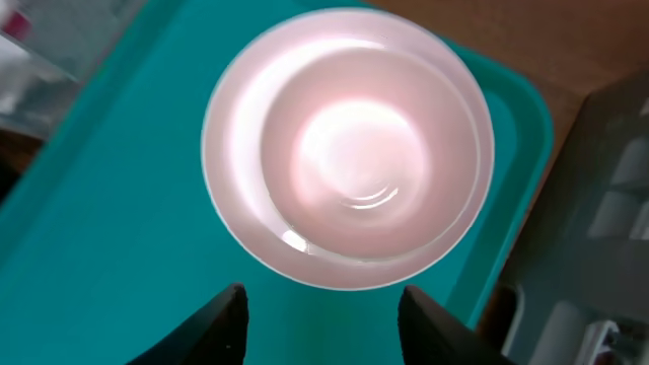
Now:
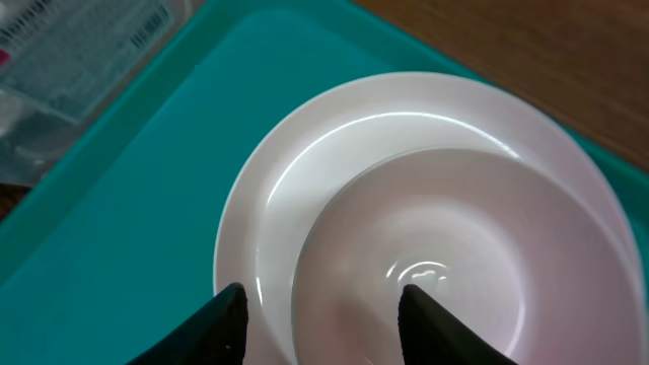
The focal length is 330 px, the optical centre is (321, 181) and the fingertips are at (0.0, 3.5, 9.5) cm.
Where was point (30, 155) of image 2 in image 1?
[40, 117]
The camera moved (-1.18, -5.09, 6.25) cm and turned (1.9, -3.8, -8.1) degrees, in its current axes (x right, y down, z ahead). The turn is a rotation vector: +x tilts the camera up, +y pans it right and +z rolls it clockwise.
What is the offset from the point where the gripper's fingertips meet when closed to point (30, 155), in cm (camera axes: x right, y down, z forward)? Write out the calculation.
Same point in image 1: (40, 117)
Lens distortion: small
With the camera's turn undone = (40, 117) rotated by (-1.9, 3.8, 8.1) degrees = (88, 96)
Parallax in y = 96 - 155 = -59 px
Pixels from centre = 96 - 181 = -85 px
Depth = (focal length * move down - pixels from centre * move ahead) / parallax = (330 * (-5.09) - (-85) * 6.25) / (-59) = (-1679.7 - (-531.25)) / (-59) = -1148.45 / (-59) = 19.5 cm
Right of the camera: about -17.4 cm
Down from the camera: about -1.5 cm
From the fingertips = (right, down, depth) - fingertips = (-17.4, -1.5, 19.5) - (0.0, 3.5, 9.5) = (-17.4, -5.0, 10.0) cm
Between the fingers? no
